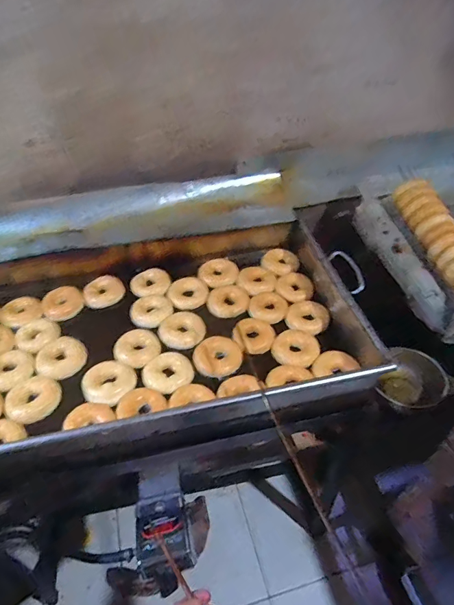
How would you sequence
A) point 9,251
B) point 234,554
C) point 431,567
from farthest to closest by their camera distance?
point 234,554 → point 431,567 → point 9,251

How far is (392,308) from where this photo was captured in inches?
46.85

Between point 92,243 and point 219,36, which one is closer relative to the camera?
point 219,36

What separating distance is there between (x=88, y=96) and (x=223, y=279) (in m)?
0.487

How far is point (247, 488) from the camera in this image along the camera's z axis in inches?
54.11

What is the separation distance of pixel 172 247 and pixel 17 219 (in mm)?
364

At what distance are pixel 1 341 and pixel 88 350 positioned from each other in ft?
0.632

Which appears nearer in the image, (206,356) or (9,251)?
(206,356)

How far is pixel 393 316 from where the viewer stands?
120.4cm

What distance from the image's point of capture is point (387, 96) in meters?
1.133

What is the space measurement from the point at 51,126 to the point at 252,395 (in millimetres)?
695

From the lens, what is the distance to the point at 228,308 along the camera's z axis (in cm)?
92.1

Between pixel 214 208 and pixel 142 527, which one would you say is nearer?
pixel 142 527

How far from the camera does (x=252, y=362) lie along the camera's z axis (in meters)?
0.826

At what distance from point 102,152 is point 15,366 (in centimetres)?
50.1

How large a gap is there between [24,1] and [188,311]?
25.02 inches

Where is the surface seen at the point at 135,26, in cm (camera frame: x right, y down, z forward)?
(-17.1, -51.7, 76.3)

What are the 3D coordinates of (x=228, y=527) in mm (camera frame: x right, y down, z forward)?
(5, 700, 1271)

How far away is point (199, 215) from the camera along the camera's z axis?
40.62 inches

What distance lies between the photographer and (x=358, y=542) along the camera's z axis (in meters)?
1.257

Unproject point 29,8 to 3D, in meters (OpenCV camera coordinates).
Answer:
(-0.342, -0.510, 0.707)

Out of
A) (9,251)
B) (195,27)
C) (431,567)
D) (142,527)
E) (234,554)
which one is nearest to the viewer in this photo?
(142,527)

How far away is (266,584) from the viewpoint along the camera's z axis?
1191mm
